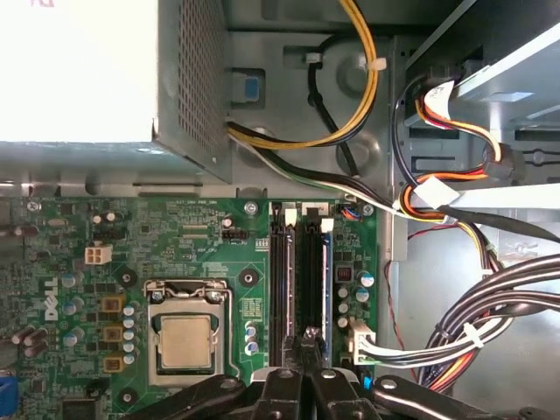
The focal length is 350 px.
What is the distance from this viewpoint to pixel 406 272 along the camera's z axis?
0.768ft

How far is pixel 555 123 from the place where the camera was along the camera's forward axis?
207mm

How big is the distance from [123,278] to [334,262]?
0.130m

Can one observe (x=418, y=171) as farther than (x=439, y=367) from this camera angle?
Yes

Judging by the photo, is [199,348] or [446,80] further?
[199,348]

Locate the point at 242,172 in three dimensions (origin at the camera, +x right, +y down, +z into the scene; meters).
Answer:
(-0.023, -0.027, 0.225)

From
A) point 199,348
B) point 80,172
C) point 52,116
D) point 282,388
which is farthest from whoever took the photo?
point 199,348

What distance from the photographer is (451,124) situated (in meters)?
0.154

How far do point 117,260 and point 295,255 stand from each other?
0.110m

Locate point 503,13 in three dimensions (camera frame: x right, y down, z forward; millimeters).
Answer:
(85, -76, 130)

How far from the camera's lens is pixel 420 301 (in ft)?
0.774

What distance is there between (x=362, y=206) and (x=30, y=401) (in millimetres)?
238

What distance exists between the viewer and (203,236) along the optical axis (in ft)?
0.706

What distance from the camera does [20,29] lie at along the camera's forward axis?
0.233ft

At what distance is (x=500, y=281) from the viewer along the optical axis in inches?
6.44

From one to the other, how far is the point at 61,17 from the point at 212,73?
0.267 feet

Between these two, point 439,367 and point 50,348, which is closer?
point 439,367

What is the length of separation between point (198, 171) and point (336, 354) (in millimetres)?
142

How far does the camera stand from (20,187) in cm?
21.3

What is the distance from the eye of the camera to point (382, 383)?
102 millimetres

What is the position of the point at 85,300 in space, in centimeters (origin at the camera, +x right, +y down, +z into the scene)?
(-12.0, 5.3, 21.3)

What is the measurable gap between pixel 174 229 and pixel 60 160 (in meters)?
0.110

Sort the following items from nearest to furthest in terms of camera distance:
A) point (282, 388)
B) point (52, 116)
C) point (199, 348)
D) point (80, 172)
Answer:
point (52, 116), point (282, 388), point (80, 172), point (199, 348)
